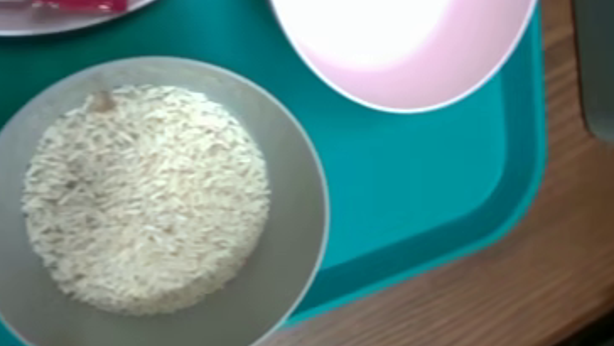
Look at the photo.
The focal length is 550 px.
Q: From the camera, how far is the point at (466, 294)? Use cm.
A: 31.3
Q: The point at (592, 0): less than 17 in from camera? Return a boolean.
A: True
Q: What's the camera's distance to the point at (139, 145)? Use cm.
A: 22.0
